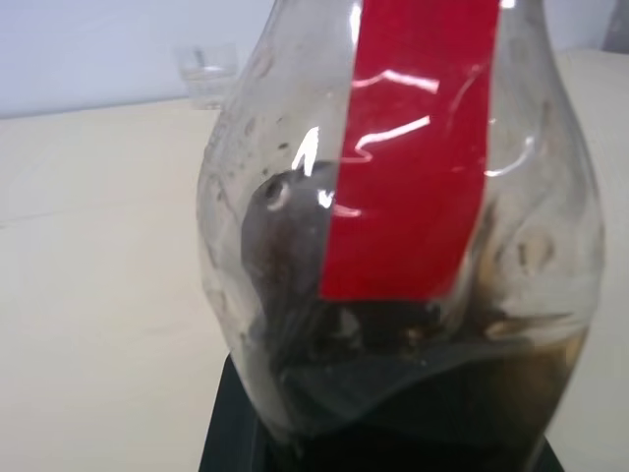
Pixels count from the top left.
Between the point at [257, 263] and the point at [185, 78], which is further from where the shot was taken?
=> The point at [185, 78]
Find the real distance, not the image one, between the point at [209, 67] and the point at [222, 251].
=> 0.465 meters
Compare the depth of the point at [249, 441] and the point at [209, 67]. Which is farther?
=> The point at [209, 67]
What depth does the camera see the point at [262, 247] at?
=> 0.135 meters
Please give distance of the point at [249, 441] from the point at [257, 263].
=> 0.075 meters
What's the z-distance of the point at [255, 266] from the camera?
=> 0.127 meters
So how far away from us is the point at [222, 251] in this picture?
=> 0.148 meters
